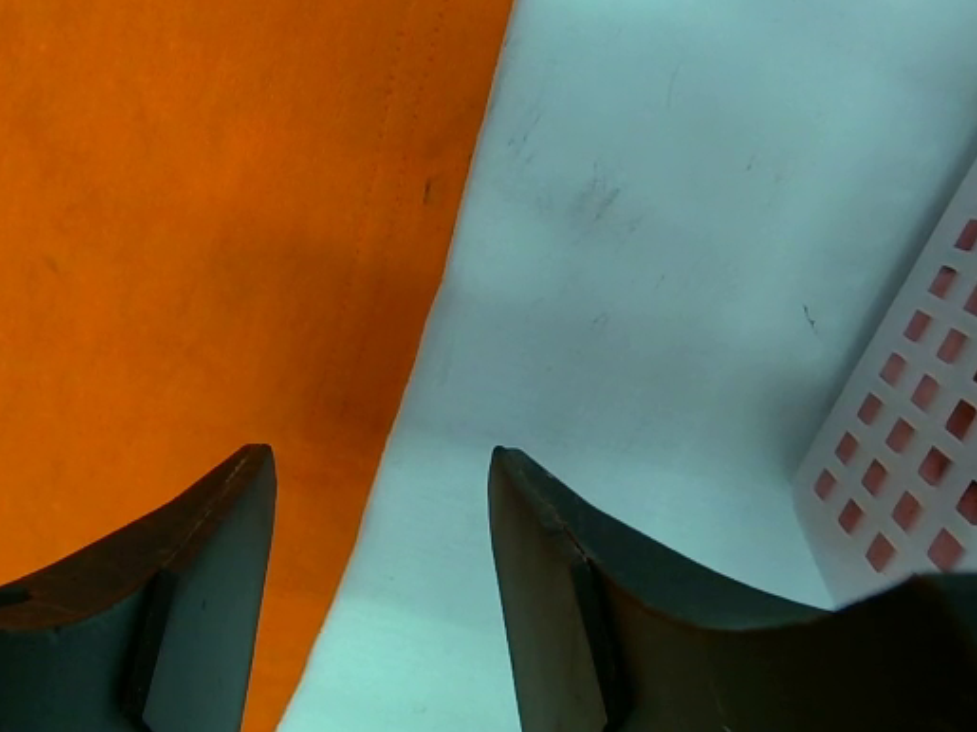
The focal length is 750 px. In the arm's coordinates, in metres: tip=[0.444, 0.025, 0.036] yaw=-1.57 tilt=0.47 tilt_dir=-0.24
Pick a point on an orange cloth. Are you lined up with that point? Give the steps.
Orange cloth: at (122, 165)
Where the gripper would land: (364, 393)
Gap right in the image ≈ -0.049 m
Gap up in the image ≈ 0.054 m
Image right, in the arm's axes = (cos(yaw), sin(yaw)) = (cos(-1.57), sin(-1.57)) = (0.001, -1.000)
Image up, in the arm's axes = (-sin(yaw), cos(yaw)) = (1.000, 0.001)
Move = gap right * image right + gap up * image up = -0.049 * (0.001, -1.000) + 0.054 * (1.000, 0.001) = (0.054, 0.049) m
Goal = tip + move = (0.444, 0.025) + (0.054, 0.049) = (0.498, 0.074) m
Length of the move = sqrt(0.054^2 + 0.049^2) = 0.073 m
Lined up (within 0.02 m)? 0.073 >= 0.02, so no
